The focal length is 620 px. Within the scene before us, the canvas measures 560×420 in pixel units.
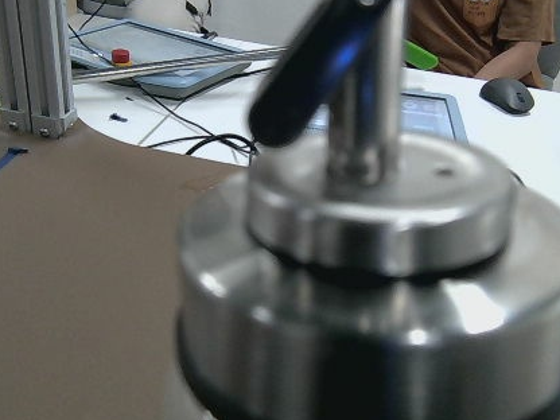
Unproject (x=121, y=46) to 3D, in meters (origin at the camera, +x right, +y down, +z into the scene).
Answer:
(-0.275, -0.285, 1.086)

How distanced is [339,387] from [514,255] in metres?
0.076

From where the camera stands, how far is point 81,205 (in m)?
0.526

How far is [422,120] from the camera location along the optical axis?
3.048 ft

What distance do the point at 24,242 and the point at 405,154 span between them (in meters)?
0.361

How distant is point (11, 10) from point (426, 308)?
50.6 cm

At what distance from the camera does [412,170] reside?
0.196 m

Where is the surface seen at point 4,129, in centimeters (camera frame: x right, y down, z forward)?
(-26.8, -7.8, 61.3)

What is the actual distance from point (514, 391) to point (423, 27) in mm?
1464

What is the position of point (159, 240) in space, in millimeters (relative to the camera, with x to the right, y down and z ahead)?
(-95, 24, 494)

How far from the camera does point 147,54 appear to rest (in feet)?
3.503

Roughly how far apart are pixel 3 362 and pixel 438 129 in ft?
2.269

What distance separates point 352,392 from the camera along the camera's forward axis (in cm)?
17.0

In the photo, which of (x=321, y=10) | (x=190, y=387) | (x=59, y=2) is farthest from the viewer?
(x=59, y=2)

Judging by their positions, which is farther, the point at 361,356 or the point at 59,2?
the point at 59,2

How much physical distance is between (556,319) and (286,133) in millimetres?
113

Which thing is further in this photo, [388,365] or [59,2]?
[59,2]

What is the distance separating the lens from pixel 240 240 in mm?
195

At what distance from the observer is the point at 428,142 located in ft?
0.721

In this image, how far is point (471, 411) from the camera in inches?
7.07

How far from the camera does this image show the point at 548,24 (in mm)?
1435

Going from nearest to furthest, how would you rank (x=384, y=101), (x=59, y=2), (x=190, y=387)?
(x=384, y=101), (x=190, y=387), (x=59, y=2)
